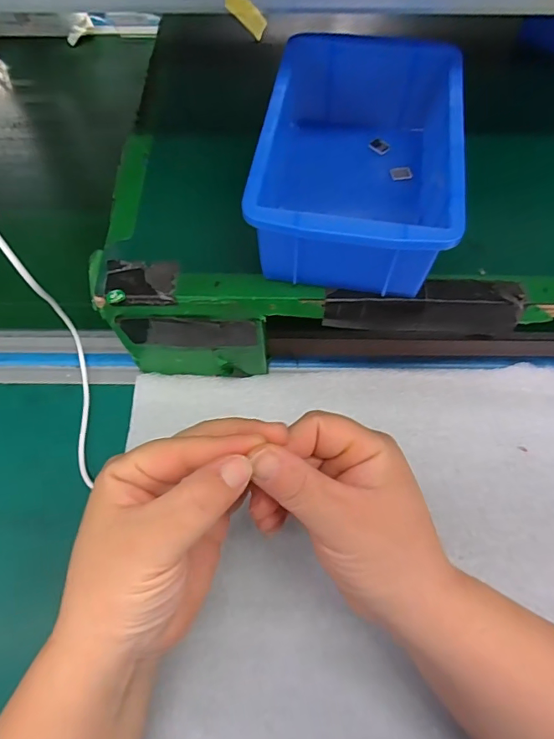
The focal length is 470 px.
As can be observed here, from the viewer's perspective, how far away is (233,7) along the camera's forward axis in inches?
9.42

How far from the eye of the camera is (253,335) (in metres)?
0.284

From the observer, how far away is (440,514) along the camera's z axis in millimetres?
297

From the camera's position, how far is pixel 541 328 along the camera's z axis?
36.4cm

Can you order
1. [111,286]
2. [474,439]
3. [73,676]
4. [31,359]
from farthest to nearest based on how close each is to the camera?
[31,359], [474,439], [111,286], [73,676]

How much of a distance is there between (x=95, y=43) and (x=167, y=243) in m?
0.436

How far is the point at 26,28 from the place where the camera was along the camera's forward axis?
1.807 ft

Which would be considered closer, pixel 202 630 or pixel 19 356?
pixel 202 630

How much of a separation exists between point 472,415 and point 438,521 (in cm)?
7.8

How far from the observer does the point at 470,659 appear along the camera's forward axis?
19.9 centimetres

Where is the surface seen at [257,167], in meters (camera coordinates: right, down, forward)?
(-0.009, -0.094, 0.218)

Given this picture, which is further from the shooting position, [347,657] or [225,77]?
[225,77]

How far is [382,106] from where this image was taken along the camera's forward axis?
0.288 m

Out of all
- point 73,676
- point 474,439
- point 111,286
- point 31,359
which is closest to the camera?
point 73,676

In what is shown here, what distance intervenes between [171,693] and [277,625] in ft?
0.220

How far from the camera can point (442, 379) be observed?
337 mm

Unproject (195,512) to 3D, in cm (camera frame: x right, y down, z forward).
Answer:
(-3.2, 5.5, 18.1)

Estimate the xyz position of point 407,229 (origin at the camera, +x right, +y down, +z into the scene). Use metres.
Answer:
(0.056, -0.060, 0.200)

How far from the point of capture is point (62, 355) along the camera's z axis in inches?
14.31

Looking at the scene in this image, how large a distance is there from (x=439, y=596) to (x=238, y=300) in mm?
171

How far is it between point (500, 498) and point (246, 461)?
194 millimetres

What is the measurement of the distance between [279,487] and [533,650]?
0.436 feet
